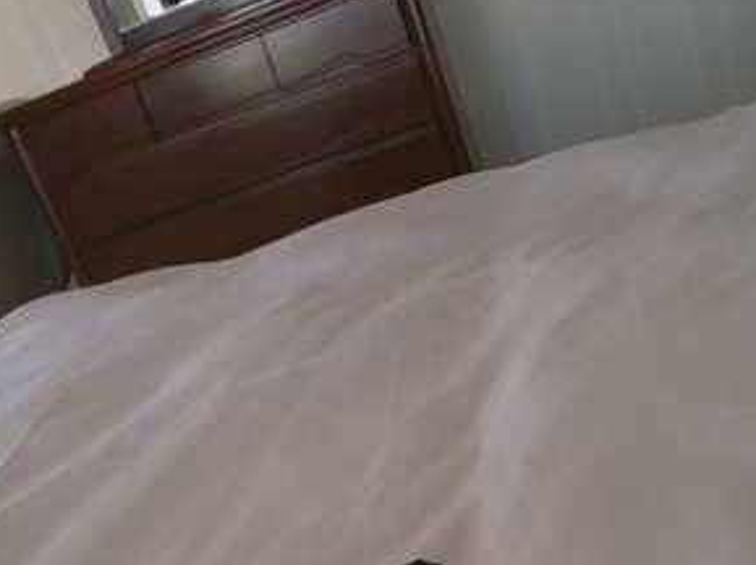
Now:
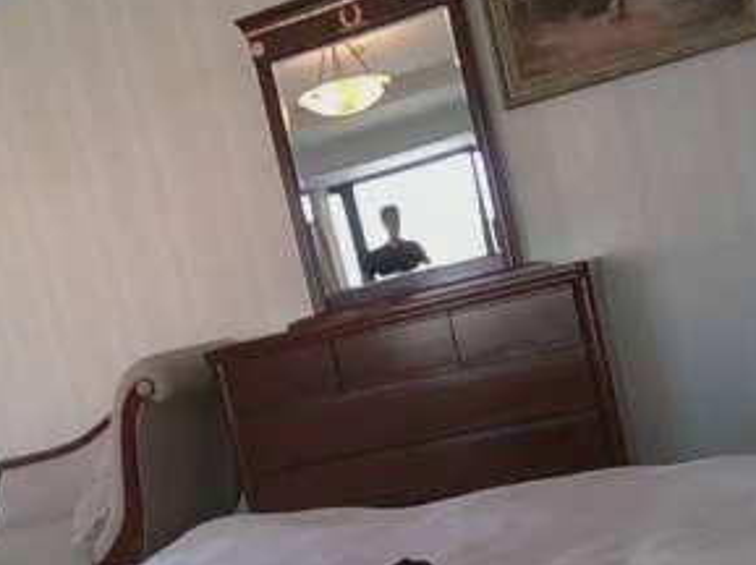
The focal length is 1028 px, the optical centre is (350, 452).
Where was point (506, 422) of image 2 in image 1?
[340, 150]
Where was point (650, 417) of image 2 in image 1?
[488, 120]
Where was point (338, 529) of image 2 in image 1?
[160, 293]
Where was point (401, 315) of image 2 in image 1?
[208, 42]
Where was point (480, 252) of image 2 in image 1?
out of view
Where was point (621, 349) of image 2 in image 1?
[452, 52]
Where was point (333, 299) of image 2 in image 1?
[130, 36]
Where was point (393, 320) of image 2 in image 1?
[200, 49]
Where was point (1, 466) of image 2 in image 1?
out of view
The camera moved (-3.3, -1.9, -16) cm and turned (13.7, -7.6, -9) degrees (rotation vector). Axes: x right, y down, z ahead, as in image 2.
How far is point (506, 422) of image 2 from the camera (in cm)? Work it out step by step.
Same point in image 1: (340, 150)
Lens distortion: small
With the camera's turn undone = (340, 150) rotated by (-13.7, 7.6, 9) degrees = (502, 414)
Disparity in y = 414 - 422 = -8 px, too small to triangulate
Depth by eye ≈ 289.8 cm
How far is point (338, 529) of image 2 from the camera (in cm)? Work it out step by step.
Same point in image 1: (160, 293)
Lens distortion: small
With the camera's turn undone = (160, 293) rotated by (-13.7, 7.6, 9) degrees = (307, 524)
Disparity in x = 307 - 338 = -31 px
Pixels from centre = 307 - 350 = -43 px
Depth = (focal length × move right - pixels from centre × move ahead) / disparity = (1028 × (-3.3) - (-43) × (-16)) / (-31) = (-3392.4 - 688) / (-31) = -4080.4 / (-31) = 131.6 cm
